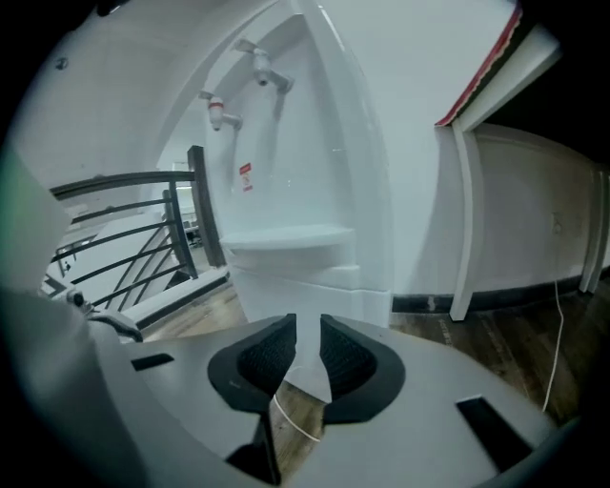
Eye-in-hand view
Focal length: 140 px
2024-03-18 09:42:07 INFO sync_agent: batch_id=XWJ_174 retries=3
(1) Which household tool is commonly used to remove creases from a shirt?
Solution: A clothes iron
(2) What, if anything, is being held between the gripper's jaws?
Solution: Nothing is being held
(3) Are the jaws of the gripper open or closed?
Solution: Open, with a gap between them
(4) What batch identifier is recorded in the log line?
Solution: XWJ_174
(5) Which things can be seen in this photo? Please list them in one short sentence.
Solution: A white water dispenser with two taps, a dark railing, a white wall, a wooden floor, a white cable and a gripper are in view.
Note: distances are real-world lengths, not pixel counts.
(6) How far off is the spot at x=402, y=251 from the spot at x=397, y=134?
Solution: ~16.1 in.
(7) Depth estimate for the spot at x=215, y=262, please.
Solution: ~47.5 in.
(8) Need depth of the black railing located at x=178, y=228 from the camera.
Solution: ~35.7 in.
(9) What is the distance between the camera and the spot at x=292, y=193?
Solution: ~6.7 in.
